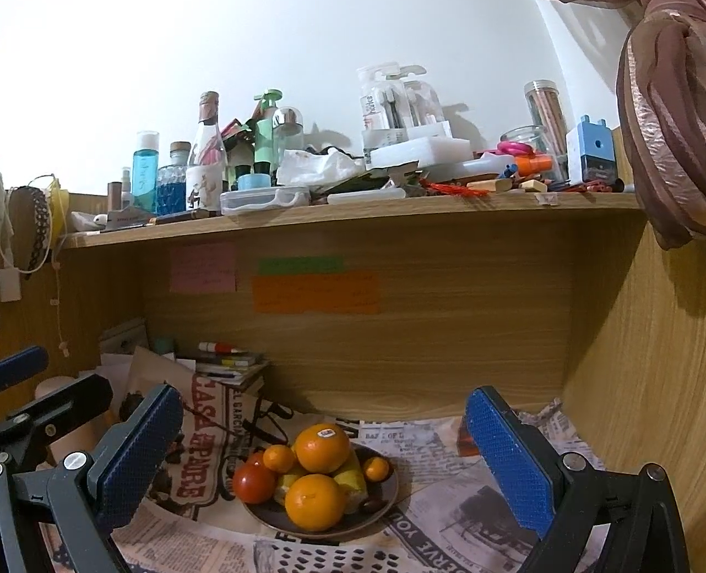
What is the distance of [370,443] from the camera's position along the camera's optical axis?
1.650ft

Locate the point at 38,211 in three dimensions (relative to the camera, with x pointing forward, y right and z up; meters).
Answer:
(0.313, -0.435, 0.110)

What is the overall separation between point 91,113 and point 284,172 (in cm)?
72.7

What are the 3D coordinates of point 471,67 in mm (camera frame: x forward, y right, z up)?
(456, 205, 361)

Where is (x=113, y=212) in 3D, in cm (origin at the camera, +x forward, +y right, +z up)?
(36.4, -31.6, 10.2)

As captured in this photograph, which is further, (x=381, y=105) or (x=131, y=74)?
(x=131, y=74)

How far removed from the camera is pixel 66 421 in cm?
9.0

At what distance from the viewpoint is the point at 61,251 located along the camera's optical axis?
379mm

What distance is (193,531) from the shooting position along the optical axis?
0.274 metres

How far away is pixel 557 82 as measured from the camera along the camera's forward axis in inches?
16.85

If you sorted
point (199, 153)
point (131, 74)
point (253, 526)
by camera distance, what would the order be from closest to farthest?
1. point (253, 526)
2. point (199, 153)
3. point (131, 74)

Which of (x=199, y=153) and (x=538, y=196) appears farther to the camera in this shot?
(x=199, y=153)

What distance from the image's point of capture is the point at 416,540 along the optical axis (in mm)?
281

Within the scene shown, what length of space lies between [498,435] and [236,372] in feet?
1.451

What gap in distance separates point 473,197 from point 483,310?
0.860 feet

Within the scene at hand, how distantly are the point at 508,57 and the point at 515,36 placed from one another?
0.057 metres

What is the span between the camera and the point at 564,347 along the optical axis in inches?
18.36

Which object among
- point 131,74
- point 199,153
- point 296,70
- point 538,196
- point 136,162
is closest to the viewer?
point 538,196

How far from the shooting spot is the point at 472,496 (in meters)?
0.338

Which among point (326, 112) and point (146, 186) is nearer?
point (146, 186)

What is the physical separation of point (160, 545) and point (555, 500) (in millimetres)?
373

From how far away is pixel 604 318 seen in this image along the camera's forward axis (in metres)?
0.347

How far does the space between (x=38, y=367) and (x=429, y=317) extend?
19.01 inches
